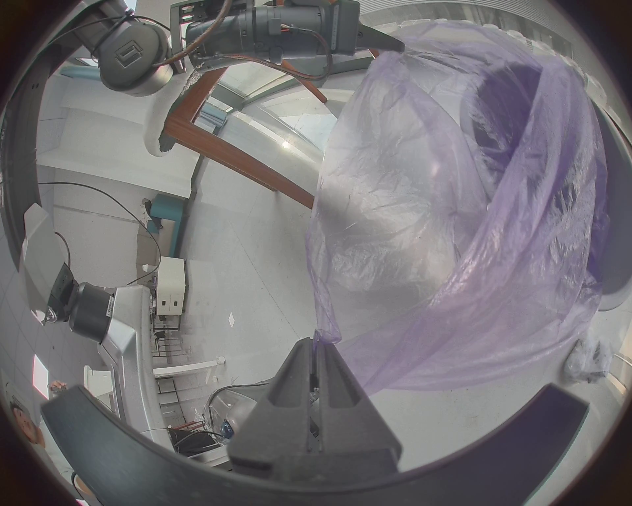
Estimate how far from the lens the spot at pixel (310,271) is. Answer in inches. 19
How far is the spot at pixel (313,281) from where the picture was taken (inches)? 19
